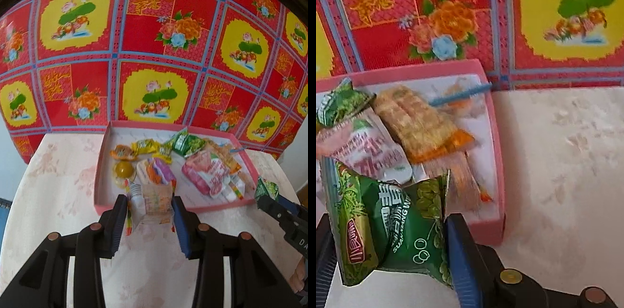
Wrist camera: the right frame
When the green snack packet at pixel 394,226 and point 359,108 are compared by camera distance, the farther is point 359,108.
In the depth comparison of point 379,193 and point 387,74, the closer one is point 379,193.
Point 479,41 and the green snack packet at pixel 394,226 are 0.202 metres apart.
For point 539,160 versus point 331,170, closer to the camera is point 331,170.
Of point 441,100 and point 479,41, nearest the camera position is point 441,100.
